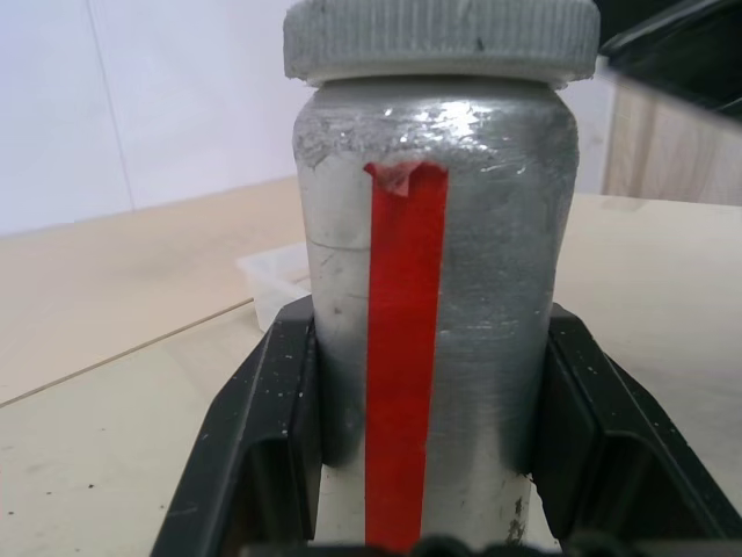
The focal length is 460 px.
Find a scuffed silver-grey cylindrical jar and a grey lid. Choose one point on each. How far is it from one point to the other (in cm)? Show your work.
Scuffed silver-grey cylindrical jar: pixel (436, 132), depth: about 5.7 cm
Grey lid: pixel (336, 40), depth: about 5.8 cm
Gap across the image: about 1.8 cm
Depth gap = 5.8 - 5.7 = 0.1 cm
Distance = sqrt(gap across the image^2 + depth gap^2) = sqrt(1.8^2 + 0.1^2) = 1.8 cm
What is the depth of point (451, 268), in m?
0.060
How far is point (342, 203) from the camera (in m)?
0.063
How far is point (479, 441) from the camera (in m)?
0.070
